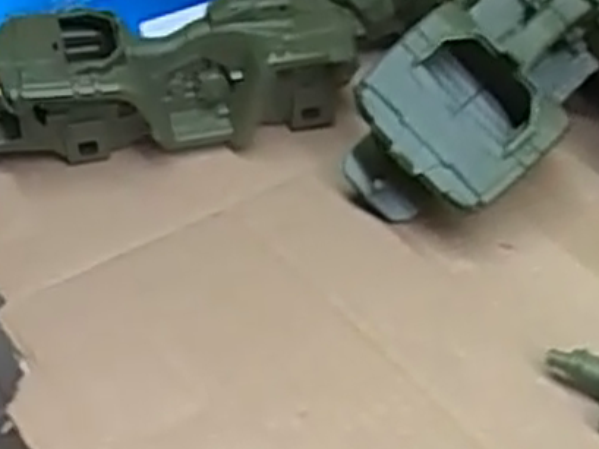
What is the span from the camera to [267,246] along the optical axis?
0.483m

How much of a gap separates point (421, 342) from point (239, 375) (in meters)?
0.076

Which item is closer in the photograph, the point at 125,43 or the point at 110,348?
the point at 110,348

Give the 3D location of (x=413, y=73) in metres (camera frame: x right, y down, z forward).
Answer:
(0.048, -0.064, 0.462)

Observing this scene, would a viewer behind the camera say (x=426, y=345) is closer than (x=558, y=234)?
Yes

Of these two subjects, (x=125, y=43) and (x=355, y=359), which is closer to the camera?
(x=355, y=359)

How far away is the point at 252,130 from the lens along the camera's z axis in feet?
1.745

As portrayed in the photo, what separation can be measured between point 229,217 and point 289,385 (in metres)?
0.108

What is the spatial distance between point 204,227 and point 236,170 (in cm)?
4.2

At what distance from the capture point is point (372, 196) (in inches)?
19.28

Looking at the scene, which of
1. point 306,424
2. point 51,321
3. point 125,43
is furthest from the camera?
point 125,43

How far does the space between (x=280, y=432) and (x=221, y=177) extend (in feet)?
0.511

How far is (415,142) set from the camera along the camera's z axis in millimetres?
458

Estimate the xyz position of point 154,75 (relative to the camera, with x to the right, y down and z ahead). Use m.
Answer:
(-0.070, -0.072, 0.515)

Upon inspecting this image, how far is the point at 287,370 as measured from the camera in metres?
0.425

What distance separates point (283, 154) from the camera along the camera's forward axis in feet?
1.753

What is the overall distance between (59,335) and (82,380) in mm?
31

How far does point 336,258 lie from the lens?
1.574ft

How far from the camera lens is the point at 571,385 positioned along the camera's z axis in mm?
421

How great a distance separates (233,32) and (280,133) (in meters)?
0.058

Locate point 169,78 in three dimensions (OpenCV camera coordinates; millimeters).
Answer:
(-64, -72, 522)

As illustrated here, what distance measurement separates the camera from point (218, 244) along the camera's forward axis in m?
0.486

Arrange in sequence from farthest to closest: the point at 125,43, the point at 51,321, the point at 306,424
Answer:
1. the point at 125,43
2. the point at 51,321
3. the point at 306,424
